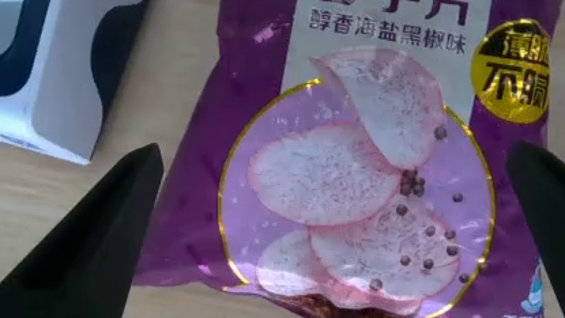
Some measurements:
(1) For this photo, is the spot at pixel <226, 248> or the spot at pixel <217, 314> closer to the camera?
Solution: the spot at pixel <226, 248>
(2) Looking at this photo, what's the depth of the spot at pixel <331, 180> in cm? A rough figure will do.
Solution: 15cm
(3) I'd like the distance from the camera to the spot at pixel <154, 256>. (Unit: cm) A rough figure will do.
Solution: 17cm
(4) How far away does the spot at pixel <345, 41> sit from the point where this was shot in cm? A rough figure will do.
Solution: 15cm
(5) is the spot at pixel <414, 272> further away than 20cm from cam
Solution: no
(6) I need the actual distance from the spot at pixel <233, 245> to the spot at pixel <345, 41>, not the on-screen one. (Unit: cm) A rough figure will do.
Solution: 8cm
